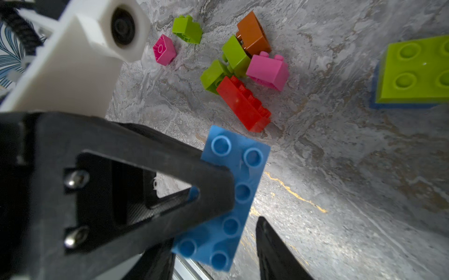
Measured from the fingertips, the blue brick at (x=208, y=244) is 2.1cm away.
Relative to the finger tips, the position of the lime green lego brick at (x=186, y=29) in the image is higher.
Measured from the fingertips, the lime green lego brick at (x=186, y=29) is 23.0cm away.
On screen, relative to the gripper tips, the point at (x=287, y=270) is lower.
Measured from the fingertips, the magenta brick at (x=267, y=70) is 13.0cm away.
